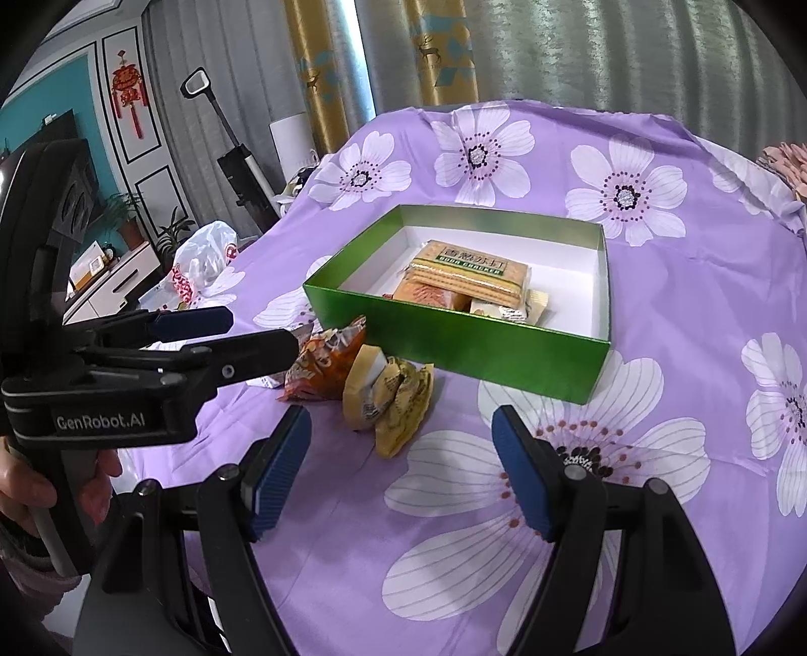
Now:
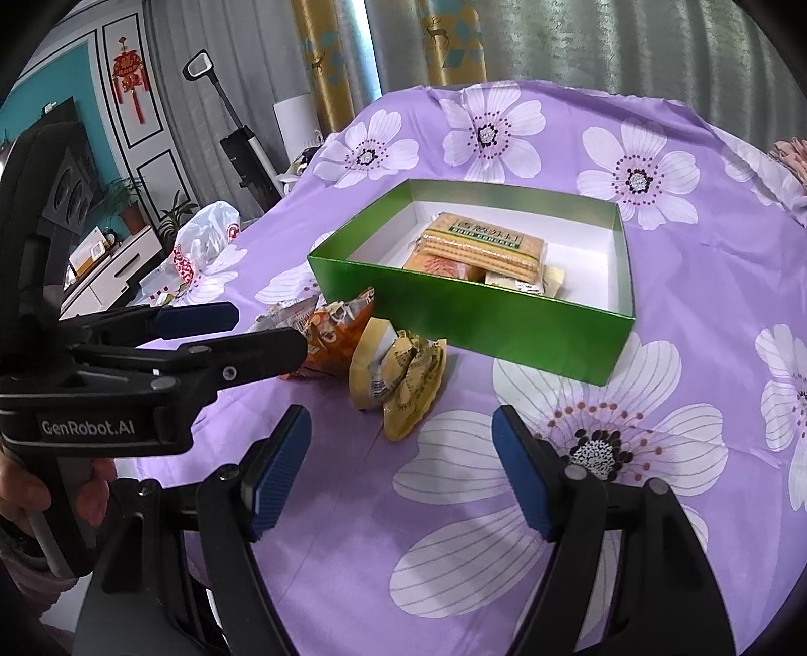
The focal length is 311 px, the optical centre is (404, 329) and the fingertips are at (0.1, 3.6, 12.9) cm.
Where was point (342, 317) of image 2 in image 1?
[336, 343]
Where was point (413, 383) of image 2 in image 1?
[402, 406]
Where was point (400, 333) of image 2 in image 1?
[390, 359]
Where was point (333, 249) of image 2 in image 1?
[327, 276]
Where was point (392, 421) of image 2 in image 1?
[383, 440]
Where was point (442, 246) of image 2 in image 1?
[429, 274]
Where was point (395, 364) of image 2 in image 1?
[384, 389]
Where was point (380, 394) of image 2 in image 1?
[371, 416]
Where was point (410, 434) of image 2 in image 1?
[400, 452]
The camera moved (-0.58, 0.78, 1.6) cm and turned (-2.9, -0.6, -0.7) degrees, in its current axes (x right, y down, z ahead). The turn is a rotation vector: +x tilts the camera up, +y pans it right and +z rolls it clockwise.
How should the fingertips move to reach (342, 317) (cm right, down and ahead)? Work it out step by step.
Match in image 1: (336, 343)
Lens distortion: small
Corrected for the turn = (336, 343) rotated by (2.9, 0.6, 0.7) degrees = (339, 326)
Shift in y = 326 − 317 = 9 px, too small to triangulate
Depth by eye ≈ 24.0 cm
Right of the camera = (x − centre x) × depth ÷ focal length = (342 − 404) × 24.0 ÷ 311 = -4.8 cm
Down from the camera = (y − centre y) × depth ÷ focal length = (317 − 329) × 24.0 ÷ 311 = -0.9 cm
From the fingertips = (right, down, depth) − fingertips = (-4.8, -0.9, 24.0) − (0.1, 3.6, 12.9) = (-4.9, -4.5, 11.1) cm
Would the fingertips close on that exact spot? no
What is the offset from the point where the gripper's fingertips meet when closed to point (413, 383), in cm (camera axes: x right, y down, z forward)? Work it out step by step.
Match in image 1: (402, 406)
Lens distortion: small
Corrected for the turn = (402, 406) rotated by (2.9, 0.6, 0.7) degrees = (404, 389)
Shift in x = 404 − 413 = -9 px, too small to triangulate
Depth by eye ≈ 19.8 cm
Right of the camera = (x − centre x) × depth ÷ focal length = (413 − 404) × 19.8 ÷ 311 = 0.6 cm
Down from the camera = (y − centre y) × depth ÷ focal length = (383 − 329) × 19.8 ÷ 311 = 3.4 cm
From the fingertips = (right, down, depth) − fingertips = (0.6, 3.4, 19.8) − (0.1, 3.6, 12.9) = (0.5, -0.2, 6.9) cm
Would the fingertips close on that exact spot? no
